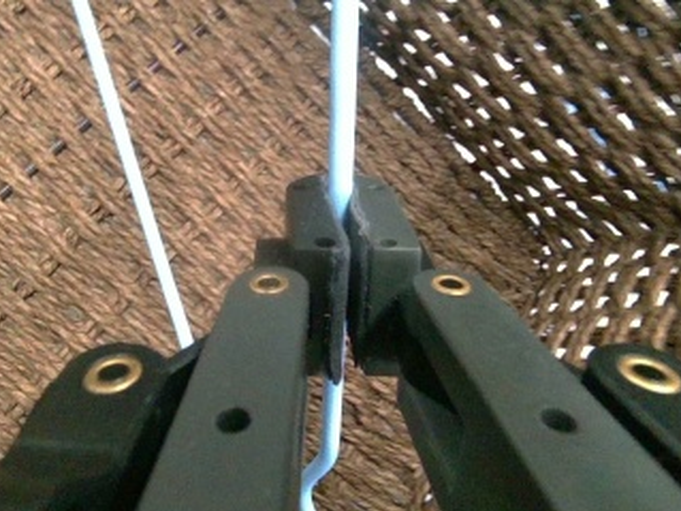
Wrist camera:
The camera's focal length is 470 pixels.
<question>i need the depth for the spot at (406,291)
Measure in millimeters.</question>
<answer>84</answer>
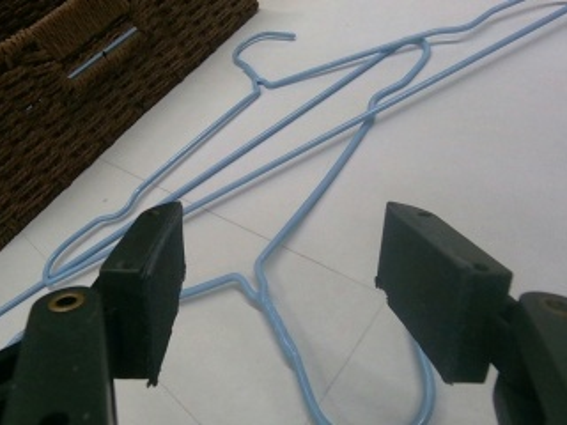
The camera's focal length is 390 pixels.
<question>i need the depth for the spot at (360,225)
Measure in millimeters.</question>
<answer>205</answer>
